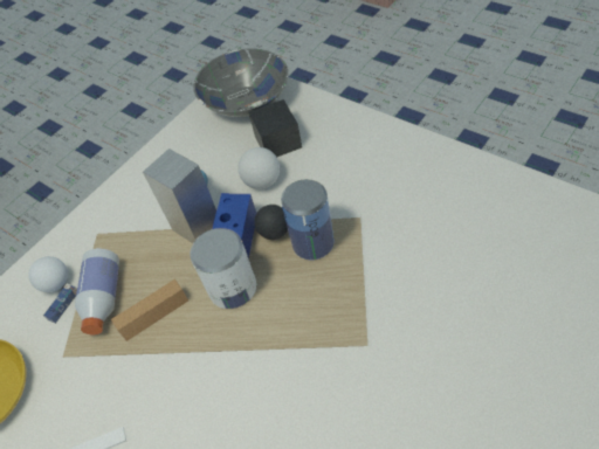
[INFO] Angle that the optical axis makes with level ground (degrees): 53
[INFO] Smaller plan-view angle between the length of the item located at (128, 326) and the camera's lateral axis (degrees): 35
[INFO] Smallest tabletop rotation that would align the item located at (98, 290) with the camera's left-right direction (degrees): 84
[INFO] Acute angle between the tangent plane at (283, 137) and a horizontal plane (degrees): 90
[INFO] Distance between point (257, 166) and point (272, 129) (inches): 3
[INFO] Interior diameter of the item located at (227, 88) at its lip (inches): 7
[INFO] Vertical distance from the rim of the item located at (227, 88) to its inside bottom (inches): 2
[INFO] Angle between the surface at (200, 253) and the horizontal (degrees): 0
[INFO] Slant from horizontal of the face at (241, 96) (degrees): 0
